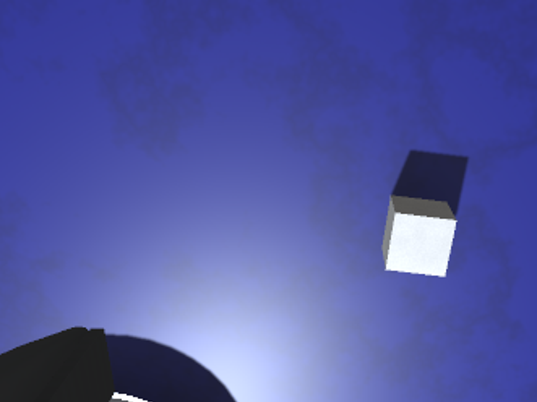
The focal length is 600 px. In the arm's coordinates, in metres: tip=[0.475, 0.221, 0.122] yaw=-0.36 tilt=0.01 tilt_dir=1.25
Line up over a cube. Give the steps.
Cube: pixel (417, 235)
Where the gripper would land: (366, 141)
Offset right in the image ~ 0.023 m
Offset up in the image ~ -0.037 m
Image right, in the arm's axes = (cos(yaw), sin(yaw)) = (cos(-0.36), sin(-0.36)) = (0.936, -0.352)
Image up, in the arm's axes = (-sin(yaw), cos(yaw)) = (0.352, 0.936)
Move = offset right * image right + offset up * image up = 0.023 * (0.936, -0.352) + (-0.037) * (0.352, 0.936) = (0.009, -0.043) m
New position = tip + move = (0.475, 0.221) + (0.009, -0.043) = (0.484, 0.178) m
Distance to move = sqrt(0.009**2 + (-0.043)**2) = 0.044 m
Lined up before moving (within 0.02 m)? 0.044 >= 0.02, so no
